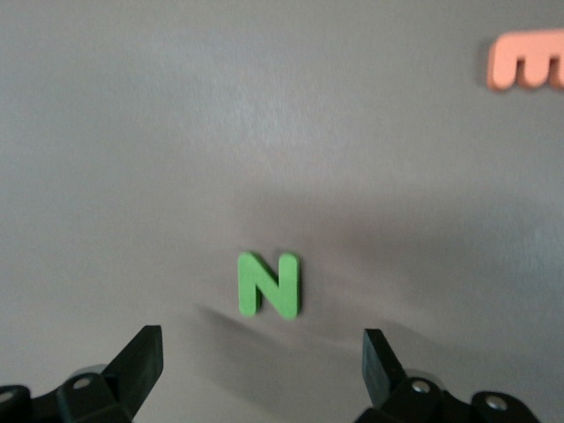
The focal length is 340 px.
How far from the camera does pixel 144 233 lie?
183 millimetres

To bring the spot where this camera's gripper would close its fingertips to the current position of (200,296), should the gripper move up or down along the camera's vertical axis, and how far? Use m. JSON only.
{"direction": "up", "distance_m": 0.019}

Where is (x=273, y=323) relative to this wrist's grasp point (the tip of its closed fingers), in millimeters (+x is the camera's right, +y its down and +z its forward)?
(5, -7, 10)

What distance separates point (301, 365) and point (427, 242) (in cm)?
8.7

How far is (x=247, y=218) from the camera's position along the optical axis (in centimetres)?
17.1

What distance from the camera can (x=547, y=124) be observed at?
0.464ft

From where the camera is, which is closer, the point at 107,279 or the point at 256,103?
the point at 256,103

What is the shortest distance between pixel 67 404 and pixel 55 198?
5.31 inches

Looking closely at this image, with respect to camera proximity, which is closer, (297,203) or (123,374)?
(123,374)

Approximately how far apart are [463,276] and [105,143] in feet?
0.628

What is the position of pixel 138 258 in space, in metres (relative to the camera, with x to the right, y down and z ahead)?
(-0.079, 0.024, 0.185)

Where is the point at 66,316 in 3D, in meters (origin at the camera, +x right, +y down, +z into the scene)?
(-0.128, 0.060, 0.198)

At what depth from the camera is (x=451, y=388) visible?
0.159 m

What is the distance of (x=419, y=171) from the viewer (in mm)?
153

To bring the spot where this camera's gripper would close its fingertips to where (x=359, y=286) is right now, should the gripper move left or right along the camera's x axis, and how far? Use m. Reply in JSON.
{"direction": "right", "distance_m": 0.046}

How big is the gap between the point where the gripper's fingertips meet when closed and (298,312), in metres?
0.023

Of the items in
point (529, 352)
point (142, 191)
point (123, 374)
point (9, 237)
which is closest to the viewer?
point (123, 374)

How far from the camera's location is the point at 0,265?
0.669ft

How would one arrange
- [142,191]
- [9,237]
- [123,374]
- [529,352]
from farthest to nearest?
[9,237] → [142,191] → [529,352] → [123,374]

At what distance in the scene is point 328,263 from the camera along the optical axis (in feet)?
0.542

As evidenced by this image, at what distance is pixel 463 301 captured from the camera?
155 millimetres

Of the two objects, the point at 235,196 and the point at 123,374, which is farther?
the point at 235,196

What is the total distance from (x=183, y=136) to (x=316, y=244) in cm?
8.6

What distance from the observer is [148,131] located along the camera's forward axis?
177 mm

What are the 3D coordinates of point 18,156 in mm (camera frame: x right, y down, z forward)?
(-153, -34, 194)

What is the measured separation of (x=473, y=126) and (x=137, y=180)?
0.165 metres

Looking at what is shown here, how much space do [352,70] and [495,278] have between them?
113mm
